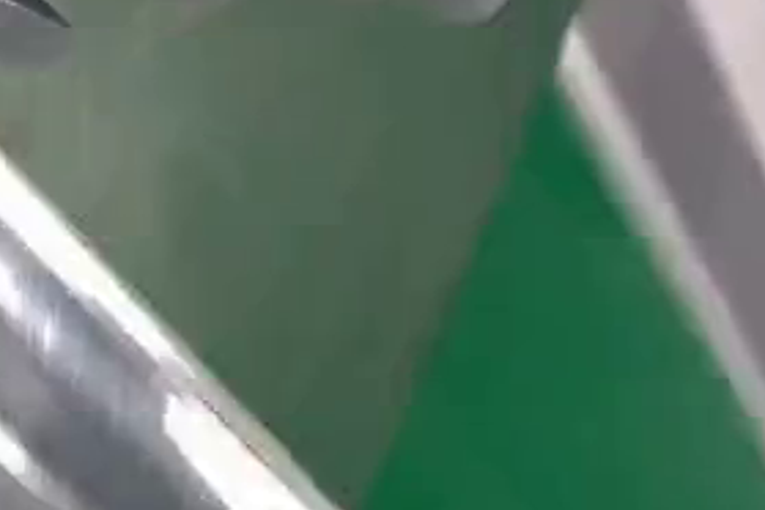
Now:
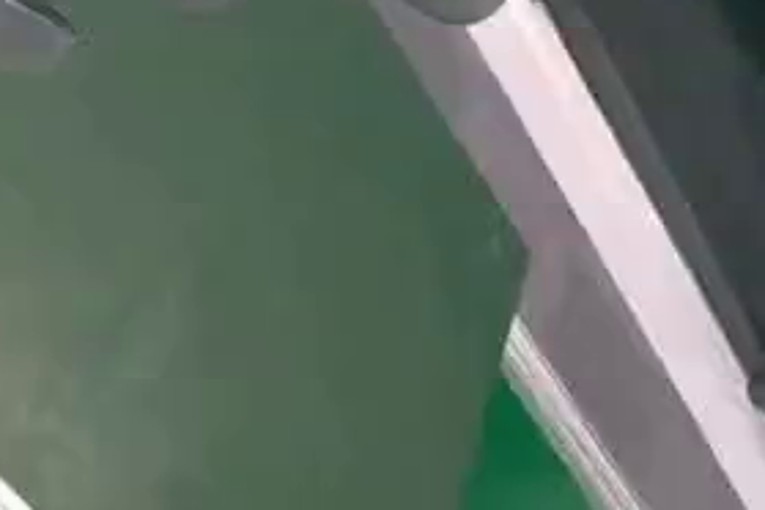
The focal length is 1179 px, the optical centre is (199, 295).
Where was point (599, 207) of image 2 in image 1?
out of view
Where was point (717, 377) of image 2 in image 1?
out of view
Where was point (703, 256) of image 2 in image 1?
out of view
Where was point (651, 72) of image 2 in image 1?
out of view
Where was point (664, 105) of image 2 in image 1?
out of view
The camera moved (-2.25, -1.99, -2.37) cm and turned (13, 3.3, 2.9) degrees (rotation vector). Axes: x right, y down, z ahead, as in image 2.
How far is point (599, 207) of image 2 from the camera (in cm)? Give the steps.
Match in image 1: out of view, so can't triangulate
Depth by eye ~ 270.8 cm
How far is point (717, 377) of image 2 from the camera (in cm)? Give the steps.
Match in image 1: out of view, so can't triangulate
Depth by eye ~ 288.6 cm
